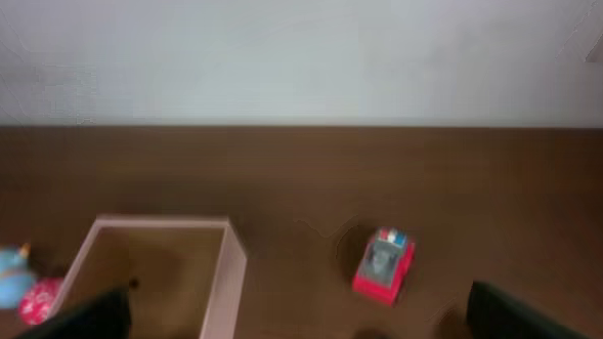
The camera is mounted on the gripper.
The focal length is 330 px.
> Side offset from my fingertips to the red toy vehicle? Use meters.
0.109 right
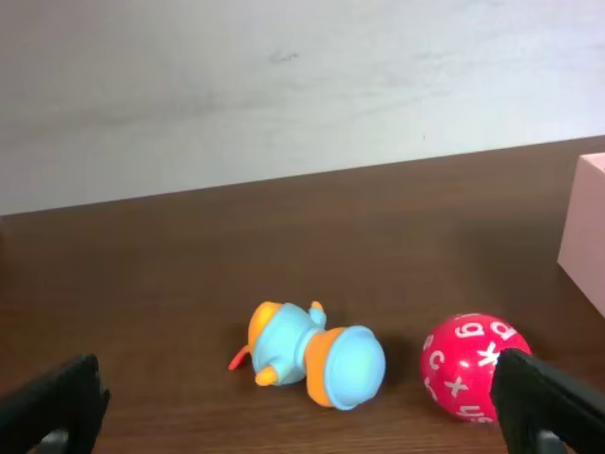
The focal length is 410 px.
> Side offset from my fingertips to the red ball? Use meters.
0.095 right
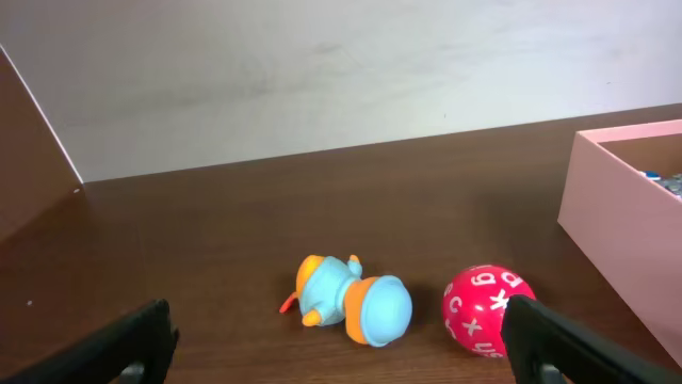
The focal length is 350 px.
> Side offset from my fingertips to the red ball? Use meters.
0.095 right
